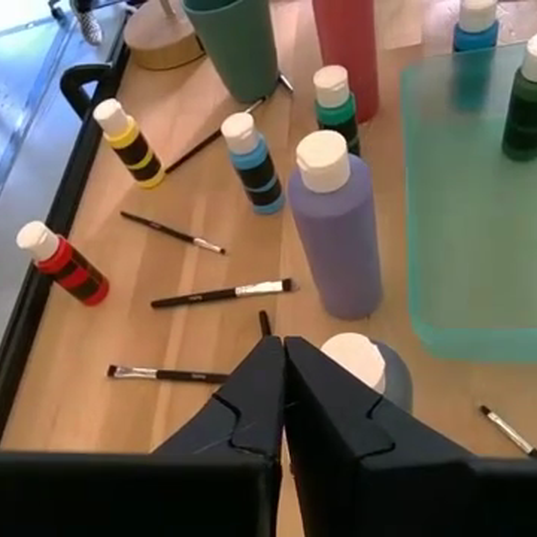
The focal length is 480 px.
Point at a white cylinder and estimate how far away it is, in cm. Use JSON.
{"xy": [321, 149], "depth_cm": 25.7}
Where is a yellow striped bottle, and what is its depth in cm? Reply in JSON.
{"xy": [126, 139], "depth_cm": 47.1}
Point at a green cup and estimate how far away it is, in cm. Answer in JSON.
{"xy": [231, 23], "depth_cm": 45.4}
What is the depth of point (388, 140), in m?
0.460
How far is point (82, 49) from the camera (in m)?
2.506
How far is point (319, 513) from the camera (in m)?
0.074
